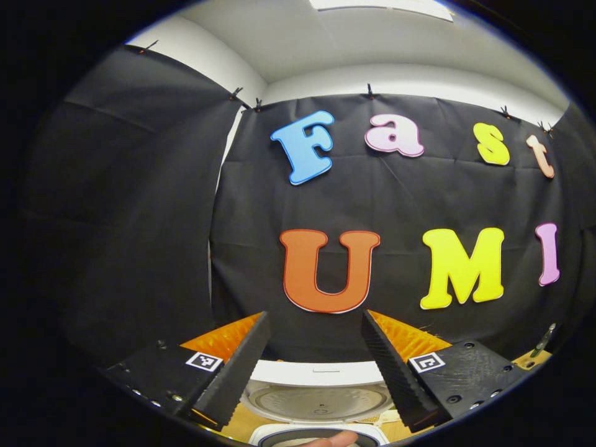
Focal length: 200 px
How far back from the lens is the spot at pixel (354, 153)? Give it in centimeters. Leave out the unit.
66.6
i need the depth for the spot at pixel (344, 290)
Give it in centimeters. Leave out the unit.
53.9
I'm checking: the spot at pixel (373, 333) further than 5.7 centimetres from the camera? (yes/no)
yes
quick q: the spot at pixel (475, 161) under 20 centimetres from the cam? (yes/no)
no
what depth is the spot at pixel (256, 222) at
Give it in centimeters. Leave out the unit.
66.8
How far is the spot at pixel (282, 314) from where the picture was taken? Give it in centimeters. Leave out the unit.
55.7
